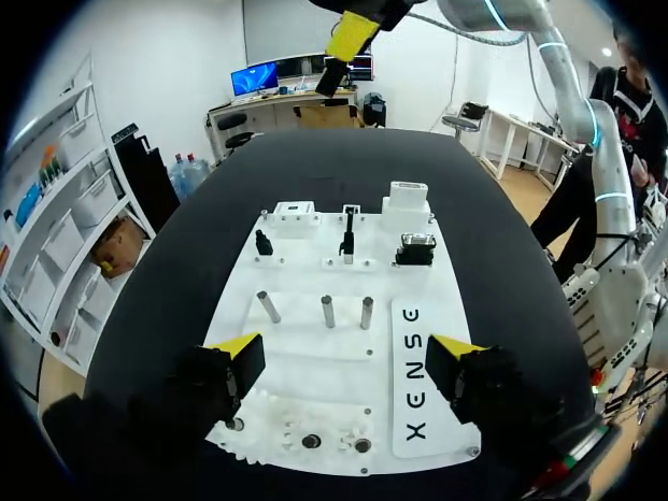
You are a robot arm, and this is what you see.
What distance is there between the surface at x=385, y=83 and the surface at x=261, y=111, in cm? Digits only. 153.8
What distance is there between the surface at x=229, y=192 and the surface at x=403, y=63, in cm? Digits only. 268.1
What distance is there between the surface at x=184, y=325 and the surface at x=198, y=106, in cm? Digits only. 272.5
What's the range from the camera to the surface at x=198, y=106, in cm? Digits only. 183.2
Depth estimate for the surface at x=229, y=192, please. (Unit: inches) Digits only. 15.9
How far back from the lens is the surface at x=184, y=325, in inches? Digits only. 8.0
